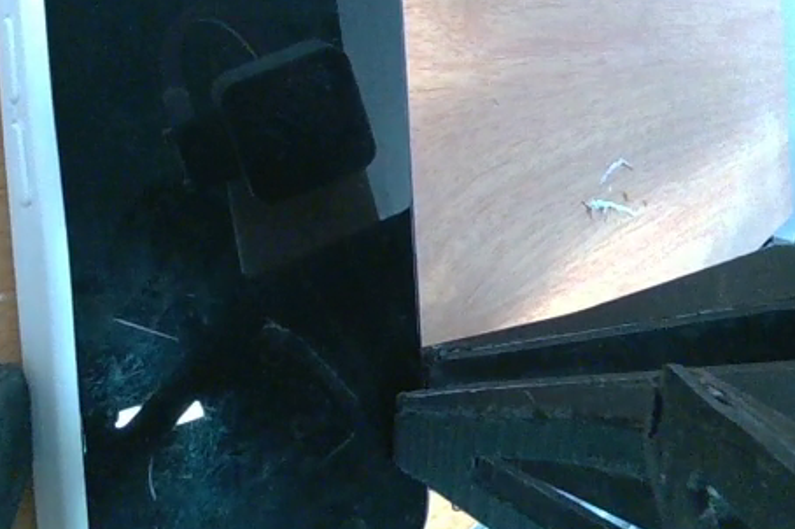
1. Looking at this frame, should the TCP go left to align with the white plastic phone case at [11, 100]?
Yes.
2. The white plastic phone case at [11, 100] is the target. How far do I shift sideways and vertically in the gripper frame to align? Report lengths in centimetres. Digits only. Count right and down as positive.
(-4.5, -3.9)
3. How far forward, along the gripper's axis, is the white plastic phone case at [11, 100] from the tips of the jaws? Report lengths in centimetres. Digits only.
1.6
